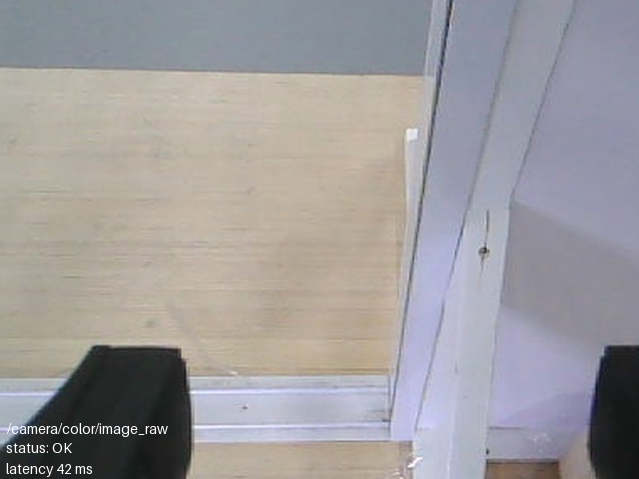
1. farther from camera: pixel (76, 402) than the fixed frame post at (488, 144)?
No.
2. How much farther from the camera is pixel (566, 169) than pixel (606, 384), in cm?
Approximately 39.4 centimeters.
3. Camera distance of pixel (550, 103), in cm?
Approximately 45.2 centimeters.
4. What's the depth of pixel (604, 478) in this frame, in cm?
Approximately 12.7 centimeters.
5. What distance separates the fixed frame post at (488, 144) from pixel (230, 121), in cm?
Approximately 84.2 centimeters.
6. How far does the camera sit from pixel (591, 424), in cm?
Approximately 14.7 centimeters.
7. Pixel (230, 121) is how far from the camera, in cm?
Approximately 127.9 centimeters.
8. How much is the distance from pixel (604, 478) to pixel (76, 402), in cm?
Approximately 7.8 centimeters.
